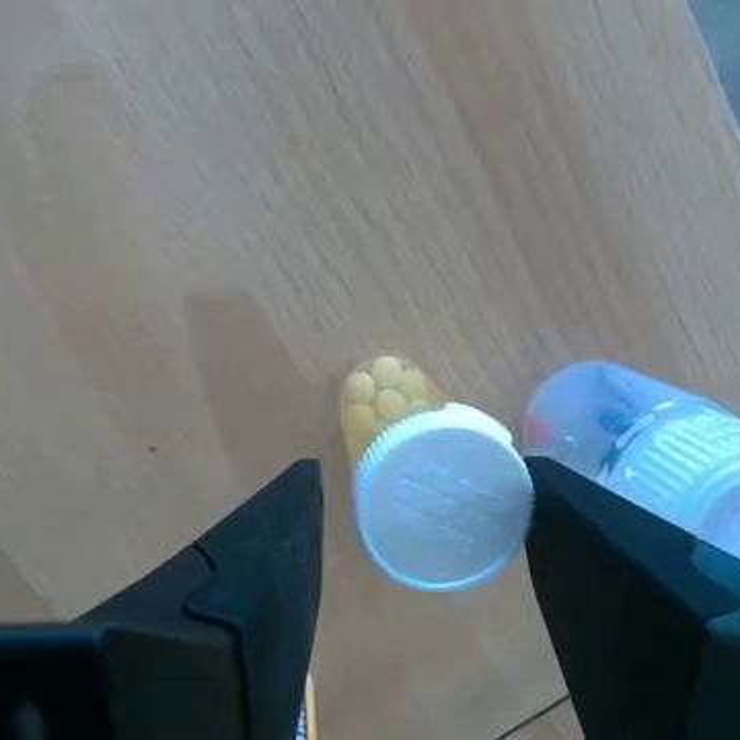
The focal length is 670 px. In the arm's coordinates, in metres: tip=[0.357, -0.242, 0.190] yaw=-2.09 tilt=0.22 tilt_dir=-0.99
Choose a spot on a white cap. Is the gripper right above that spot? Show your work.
White cap: pixel (445, 486)
Going straight down, the gripper lands at: (433, 485)
Offset right in the image: about -0.001 m
Offset up in the image: about 0.004 m
Image right, in the arm's axes = (cos(yaw), sin(yaw)) = (cos(-2.09), sin(-2.09)) = (-0.496, -0.868)
Image up, in the arm's axes = (-sin(yaw), cos(yaw)) = (0.868, -0.496)
Move = offset right * image right + offset up * image up = -0.001 * (-0.496, -0.868) + 0.004 * (0.868, -0.496) = (0.004, -0.001) m
Goal = tip + move = (0.357, -0.242) + (0.004, -0.001) = (0.361, -0.243) m
Length of the move = sqrt(0.004^2 + (-0.001)^2) = 0.004 m
Lined up (within 0.02 m)? 0.004 < 0.02, so yes
